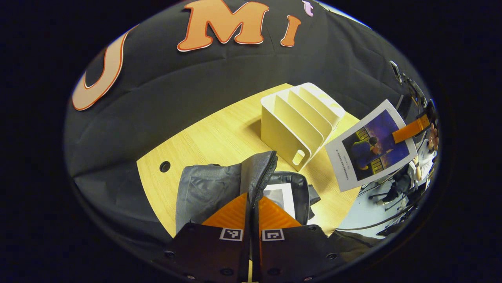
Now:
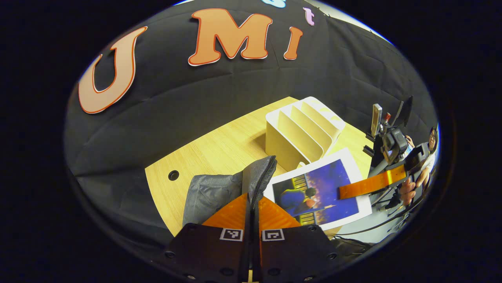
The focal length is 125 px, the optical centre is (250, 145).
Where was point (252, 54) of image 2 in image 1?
[247, 39]
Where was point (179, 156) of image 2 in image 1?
[171, 146]
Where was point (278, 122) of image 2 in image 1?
[274, 107]
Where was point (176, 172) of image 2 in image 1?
[168, 163]
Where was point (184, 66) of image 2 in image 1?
[173, 53]
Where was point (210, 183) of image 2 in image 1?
[202, 175]
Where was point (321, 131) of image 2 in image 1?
[320, 117]
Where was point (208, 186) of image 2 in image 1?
[200, 178]
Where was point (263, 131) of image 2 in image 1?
[258, 117]
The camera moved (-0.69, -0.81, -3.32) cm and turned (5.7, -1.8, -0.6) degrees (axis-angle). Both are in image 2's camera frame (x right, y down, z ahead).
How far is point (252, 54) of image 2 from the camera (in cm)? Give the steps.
Match in image 1: (247, 39)
Lens distortion: too large to triangulate
Estimated depth ≈ 40.7 cm
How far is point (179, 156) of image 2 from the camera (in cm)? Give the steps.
Match in image 1: (171, 146)
Lens distortion: too large to triangulate
Estimated depth ≈ 53.6 cm
